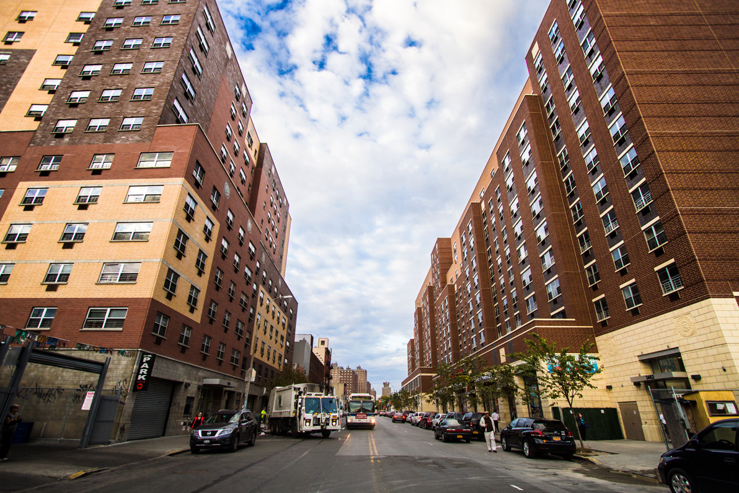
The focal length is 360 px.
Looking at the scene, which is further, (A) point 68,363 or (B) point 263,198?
(B) point 263,198

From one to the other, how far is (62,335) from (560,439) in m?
26.8

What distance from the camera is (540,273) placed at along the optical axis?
123 feet

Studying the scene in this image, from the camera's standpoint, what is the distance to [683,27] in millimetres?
28188

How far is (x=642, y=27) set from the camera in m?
28.3

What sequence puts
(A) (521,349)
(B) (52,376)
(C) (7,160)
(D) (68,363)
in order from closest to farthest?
1. (D) (68,363)
2. (B) (52,376)
3. (C) (7,160)
4. (A) (521,349)

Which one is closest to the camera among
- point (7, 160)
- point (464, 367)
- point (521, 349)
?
point (7, 160)

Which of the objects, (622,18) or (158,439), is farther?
(622,18)

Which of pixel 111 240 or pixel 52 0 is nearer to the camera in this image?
pixel 111 240

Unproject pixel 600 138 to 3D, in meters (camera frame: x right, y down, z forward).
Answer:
(18.64, -8.71, 28.75)

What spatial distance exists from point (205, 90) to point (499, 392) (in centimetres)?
3945

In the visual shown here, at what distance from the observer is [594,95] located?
29.9m

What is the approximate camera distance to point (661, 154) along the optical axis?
2305 centimetres

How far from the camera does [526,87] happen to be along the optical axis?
44875 mm

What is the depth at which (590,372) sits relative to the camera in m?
22.0

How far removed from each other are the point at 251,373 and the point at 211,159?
17972 mm

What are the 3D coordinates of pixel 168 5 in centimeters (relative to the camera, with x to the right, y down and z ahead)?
(-1885, -2260, 3347)

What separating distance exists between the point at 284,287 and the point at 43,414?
4182 cm

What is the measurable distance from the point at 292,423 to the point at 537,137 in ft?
121

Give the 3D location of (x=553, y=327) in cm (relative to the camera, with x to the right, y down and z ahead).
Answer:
(1628, 717, 3144)

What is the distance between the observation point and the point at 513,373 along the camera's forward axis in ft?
93.7

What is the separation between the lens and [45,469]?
10227 mm

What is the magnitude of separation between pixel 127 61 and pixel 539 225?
4155 cm
